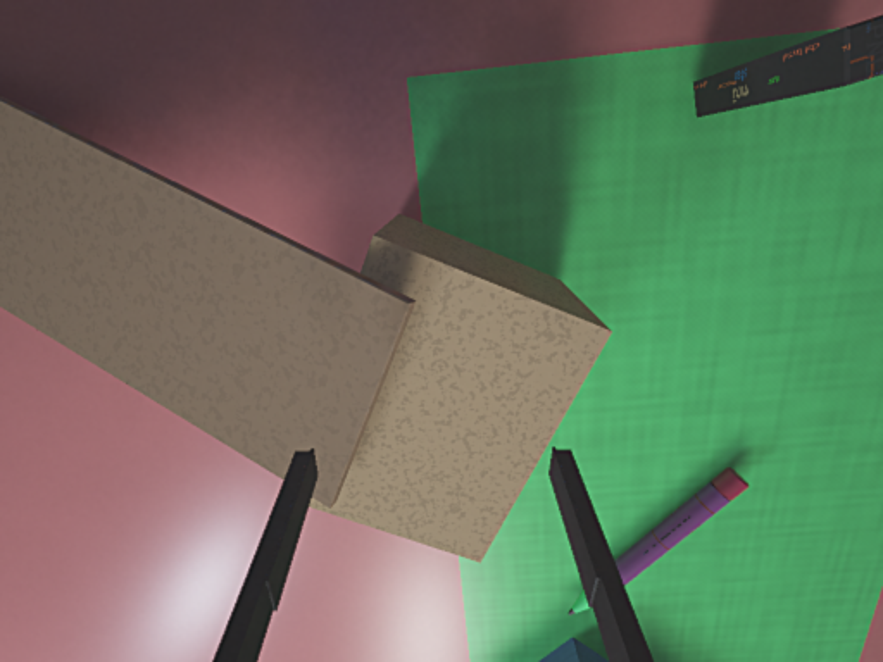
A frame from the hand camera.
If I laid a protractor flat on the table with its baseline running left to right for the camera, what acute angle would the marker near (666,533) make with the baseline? About 52 deg.
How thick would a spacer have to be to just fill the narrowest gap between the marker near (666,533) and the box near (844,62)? About 17 cm.
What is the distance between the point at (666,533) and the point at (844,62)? About 22 cm.
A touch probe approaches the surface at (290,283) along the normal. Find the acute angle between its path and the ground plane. About 73 deg.
